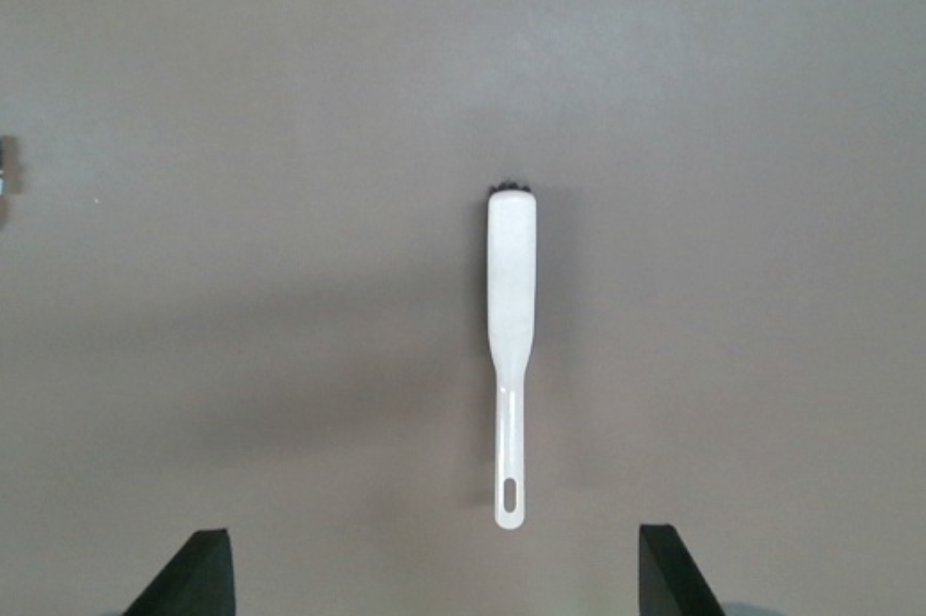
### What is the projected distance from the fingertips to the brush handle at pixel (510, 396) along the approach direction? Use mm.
approx. 413 millimeters

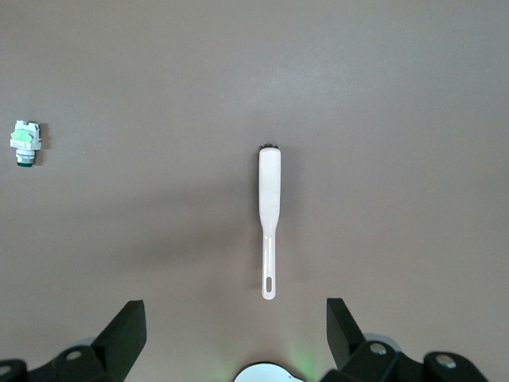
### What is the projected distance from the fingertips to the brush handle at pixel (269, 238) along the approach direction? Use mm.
approx. 411 millimeters

